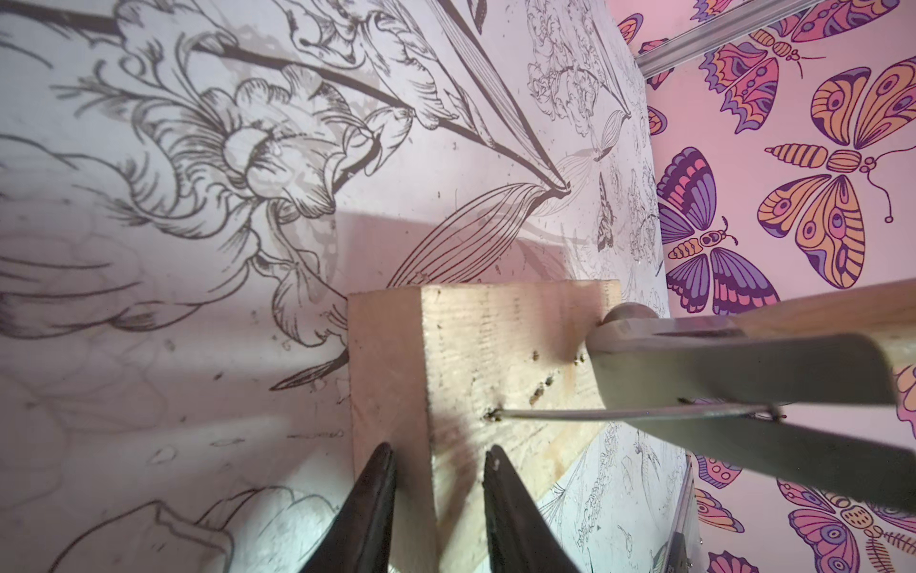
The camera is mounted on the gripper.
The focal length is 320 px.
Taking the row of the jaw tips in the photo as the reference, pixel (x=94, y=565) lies below it.
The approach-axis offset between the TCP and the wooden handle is 0.9 inches.
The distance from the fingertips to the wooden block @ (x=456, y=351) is 1.2 inches.
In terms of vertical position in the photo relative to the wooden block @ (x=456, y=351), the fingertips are further down.
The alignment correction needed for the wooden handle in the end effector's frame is 4.6 inches right and 1.4 inches up.
